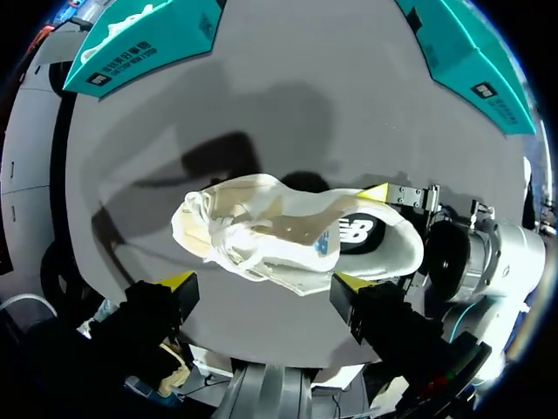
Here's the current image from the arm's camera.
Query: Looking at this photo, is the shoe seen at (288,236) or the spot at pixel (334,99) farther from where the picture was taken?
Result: The spot at pixel (334,99) is the farther one.
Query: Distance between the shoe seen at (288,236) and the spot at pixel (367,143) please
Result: Straight line: 17.5cm.
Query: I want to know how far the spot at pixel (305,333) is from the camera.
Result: It's about 27.7cm away.
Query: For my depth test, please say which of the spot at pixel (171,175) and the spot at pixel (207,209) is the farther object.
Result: The spot at pixel (171,175) is more distant.
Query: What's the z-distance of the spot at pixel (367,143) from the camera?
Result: 21.6cm.
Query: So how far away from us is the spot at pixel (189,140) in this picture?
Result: The camera is 24.7cm from the spot at pixel (189,140).
